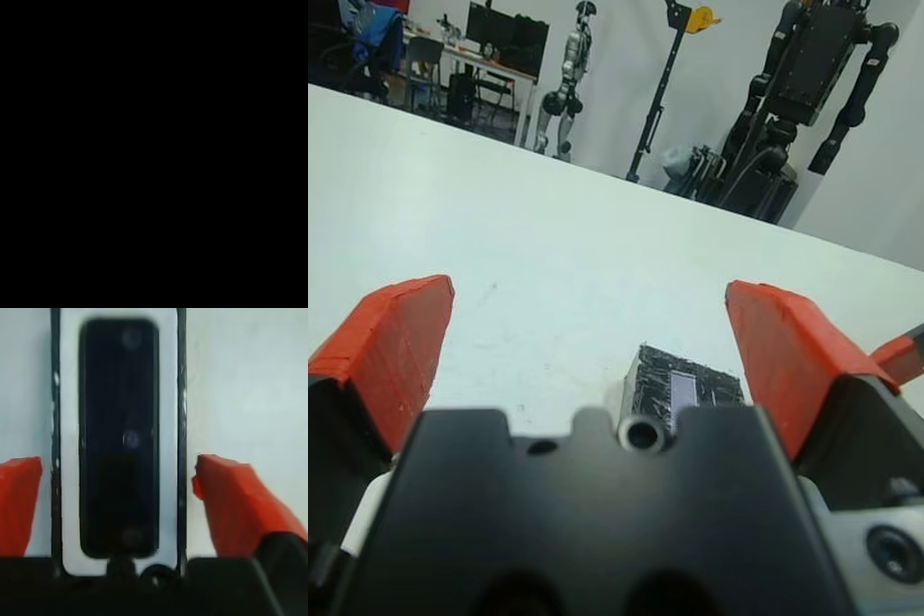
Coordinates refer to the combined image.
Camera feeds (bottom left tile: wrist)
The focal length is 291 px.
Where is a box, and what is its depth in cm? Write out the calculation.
Position in the image: (66, 431)
Edge pixels: (55, 434), (184, 433)
Size in the image = sqrt((184 - 55)^2 + (434 - 433)^2) = 129 px
Physical size ≈ 4.8 cm
Distance from the camera = focal length * physical size / size in the image = 291 * 4.8 / 129 = 10.8 cm
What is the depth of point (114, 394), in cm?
10.8
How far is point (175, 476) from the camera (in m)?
0.109
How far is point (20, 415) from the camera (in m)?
0.129
